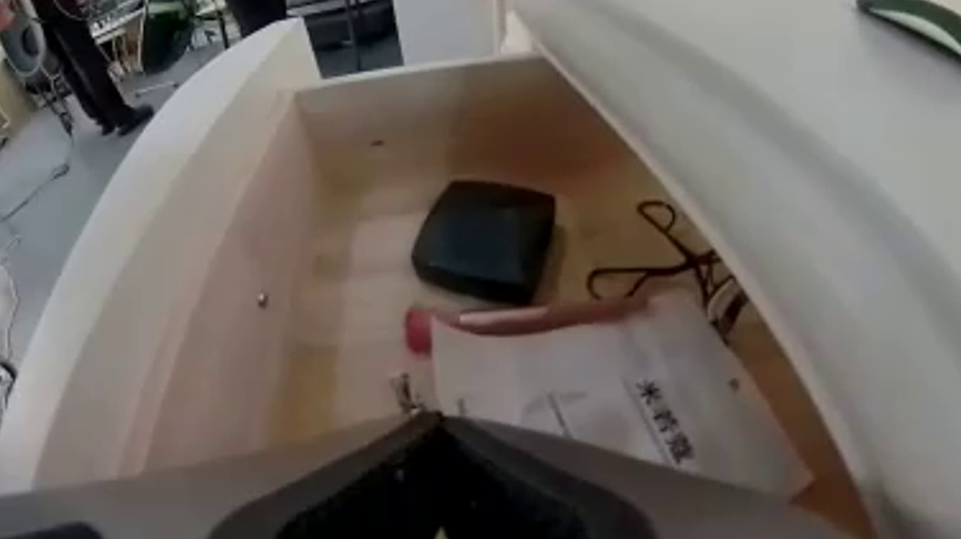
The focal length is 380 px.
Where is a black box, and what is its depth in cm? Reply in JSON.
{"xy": [481, 241], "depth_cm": 19.4}
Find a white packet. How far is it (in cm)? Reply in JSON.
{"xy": [640, 404], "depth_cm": 14.1}
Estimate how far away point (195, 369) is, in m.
0.108
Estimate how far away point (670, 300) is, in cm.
16.8
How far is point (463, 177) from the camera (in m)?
0.243
